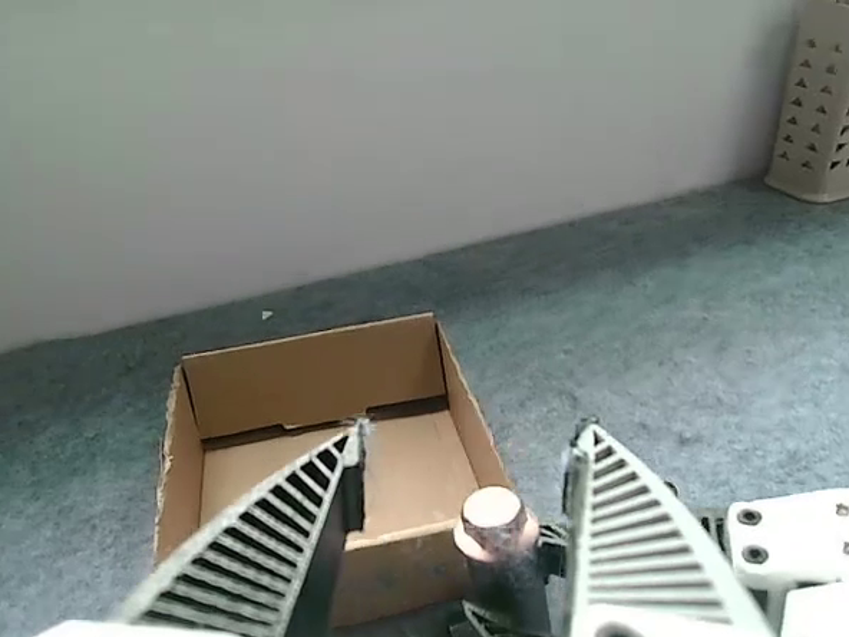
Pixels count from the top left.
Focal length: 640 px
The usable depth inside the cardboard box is 5.1 centimeters.
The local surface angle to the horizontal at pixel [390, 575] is 88 deg.
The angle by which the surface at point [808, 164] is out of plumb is 1 deg.
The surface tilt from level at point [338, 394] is 64 deg.
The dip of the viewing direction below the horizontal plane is 34 deg.
